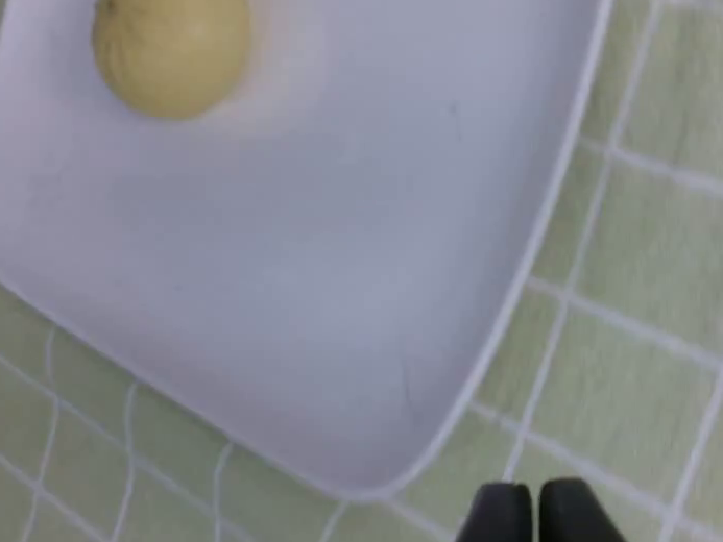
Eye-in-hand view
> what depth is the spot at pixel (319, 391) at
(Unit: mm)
Depth: 303 millimeters.
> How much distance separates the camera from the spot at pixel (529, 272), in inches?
I'd say 10.4 inches.
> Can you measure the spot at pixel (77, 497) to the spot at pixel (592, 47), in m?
I'd say 0.265 meters.
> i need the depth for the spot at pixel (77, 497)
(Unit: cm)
Roughly 38.2 centimeters from the viewpoint.
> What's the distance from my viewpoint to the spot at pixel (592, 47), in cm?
Maybe 23.1 centimeters.
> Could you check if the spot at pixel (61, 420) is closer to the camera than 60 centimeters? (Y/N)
Y
